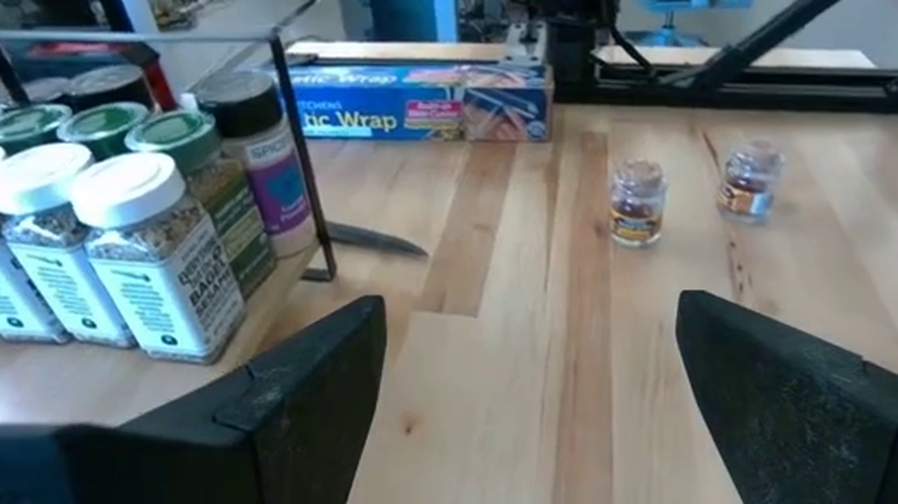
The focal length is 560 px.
Operator: For my lab report, what is the width of the small jar seen at (639, 187)? Reply in plain English.
Robot: 1.5in, roughly.
Operator: To grasp the dark lid seen at (237, 95), what opening width is needed? Reply in plain English.
Robot: Around 1.4in, I'd say.
Operator: Longest side of the small jar seen at (639, 187) — how long? Reply in plain English.
Robot: I'd guess 2.5in.
